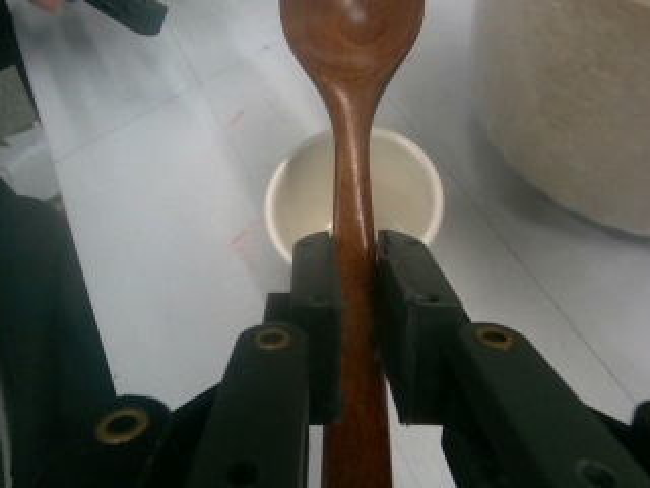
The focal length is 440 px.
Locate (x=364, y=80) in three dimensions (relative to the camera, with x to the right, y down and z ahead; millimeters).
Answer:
(10, -42, 113)

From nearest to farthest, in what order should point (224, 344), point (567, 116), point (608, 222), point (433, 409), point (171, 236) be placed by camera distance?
point (433, 409) < point (567, 116) < point (608, 222) < point (224, 344) < point (171, 236)

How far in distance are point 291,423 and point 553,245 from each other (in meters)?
0.19

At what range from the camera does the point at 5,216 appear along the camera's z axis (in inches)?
14.55

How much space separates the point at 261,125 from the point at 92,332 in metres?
0.19

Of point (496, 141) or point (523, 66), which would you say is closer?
point (523, 66)

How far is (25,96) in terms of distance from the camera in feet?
3.80

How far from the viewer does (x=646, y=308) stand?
19.2cm

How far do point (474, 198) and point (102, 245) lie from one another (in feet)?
0.67

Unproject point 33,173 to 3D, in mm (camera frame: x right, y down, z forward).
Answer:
(-636, -153, 943)

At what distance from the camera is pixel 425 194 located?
0.528ft

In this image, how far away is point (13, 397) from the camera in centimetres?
29.1

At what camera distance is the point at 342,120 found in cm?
11.0

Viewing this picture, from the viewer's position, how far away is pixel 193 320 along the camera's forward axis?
0.22 meters

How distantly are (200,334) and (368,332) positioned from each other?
0.15 m

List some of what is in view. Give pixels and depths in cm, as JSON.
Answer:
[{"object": "brown wooden spoon", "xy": [350, 62], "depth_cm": 11.3}, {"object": "cream rice container", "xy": [620, 112], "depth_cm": 13.4}, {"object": "small white cup", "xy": [405, 196], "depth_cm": 18.1}]

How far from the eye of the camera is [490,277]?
0.21 meters
